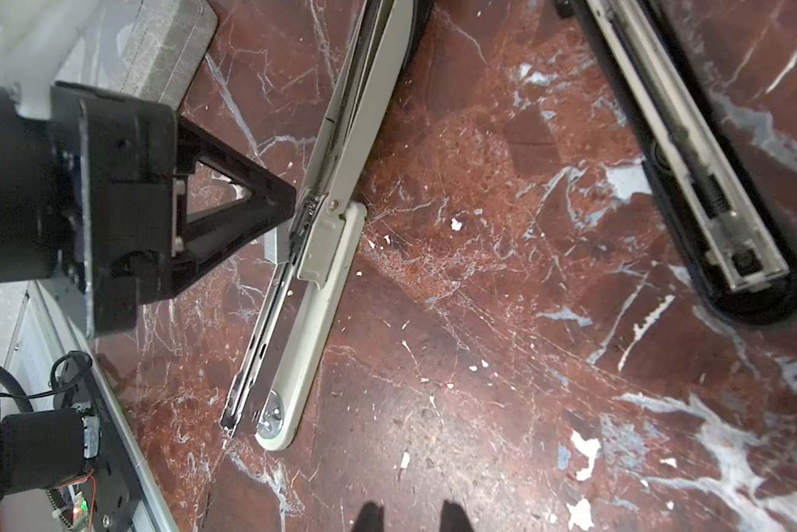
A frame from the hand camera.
Shifting my gaze from the cream stapler seen at <326, 246> to the black stapler seen at <679, 127> in this shot, do my eyes move right or left? right
Which would survive longer if the image were gradually cropped from the right: the cream stapler seen at <326, 246> or the black stapler seen at <679, 127>? the cream stapler
Should the photographer's focus distance for the black stapler seen at <679, 127> be set nearer or farther compared with that for the grey block seen at <164, 36>? nearer
If the camera's view of one object were obstructed by the other after lining them up, which would be getting obstructed, the black stapler seen at <679, 127> or the cream stapler seen at <326, 246>? the cream stapler
Which way should the grey block seen at <164, 36> be pushed to move it toward the nearest side edge of the photo, right or left? left
Where should a robot be, right or left of the grey block seen at <164, 36>, to push it away from the side edge of the picture it's nearest? left
